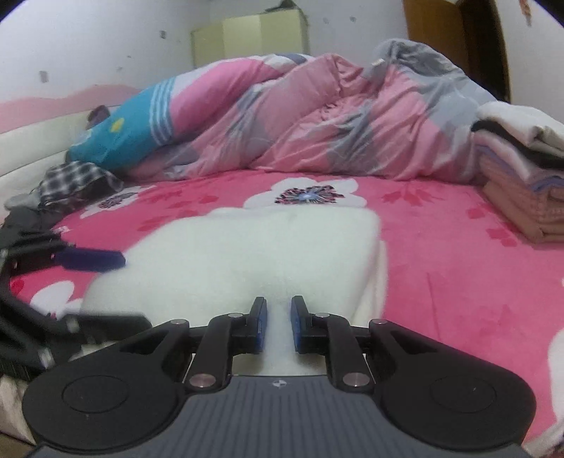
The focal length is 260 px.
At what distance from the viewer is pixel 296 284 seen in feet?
0.472

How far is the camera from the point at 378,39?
71.32 inches

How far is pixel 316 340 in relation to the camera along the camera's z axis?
0.087 m

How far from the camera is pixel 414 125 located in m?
0.506

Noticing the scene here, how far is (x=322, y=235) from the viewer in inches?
7.14

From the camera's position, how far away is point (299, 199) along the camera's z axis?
482 millimetres

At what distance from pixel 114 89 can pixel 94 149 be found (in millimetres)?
911

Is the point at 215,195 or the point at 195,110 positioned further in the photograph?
the point at 195,110

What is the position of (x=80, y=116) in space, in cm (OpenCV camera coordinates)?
(-105.0, -66.3, 97.4)

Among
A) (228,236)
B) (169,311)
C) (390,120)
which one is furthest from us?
(390,120)

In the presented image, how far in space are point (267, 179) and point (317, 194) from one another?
0.170 m

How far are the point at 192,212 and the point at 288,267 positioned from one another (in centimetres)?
37.5

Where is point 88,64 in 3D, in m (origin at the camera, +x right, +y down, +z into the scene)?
(-1.145, -1.061, 0.978)

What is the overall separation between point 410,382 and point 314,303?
0.278 feet

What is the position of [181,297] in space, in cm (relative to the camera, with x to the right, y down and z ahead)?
(-5.6, 3.2, 14.0)

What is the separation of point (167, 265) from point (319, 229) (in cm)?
11.0

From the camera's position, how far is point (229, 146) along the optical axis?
676 millimetres

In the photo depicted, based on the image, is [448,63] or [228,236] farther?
[448,63]

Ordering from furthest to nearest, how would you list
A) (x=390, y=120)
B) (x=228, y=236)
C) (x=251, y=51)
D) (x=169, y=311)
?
(x=251, y=51) > (x=390, y=120) > (x=228, y=236) > (x=169, y=311)

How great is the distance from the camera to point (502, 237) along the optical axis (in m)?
0.271

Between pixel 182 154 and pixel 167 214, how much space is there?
0.332 metres

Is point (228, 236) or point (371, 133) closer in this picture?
point (228, 236)

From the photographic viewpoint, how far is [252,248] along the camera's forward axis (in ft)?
0.577
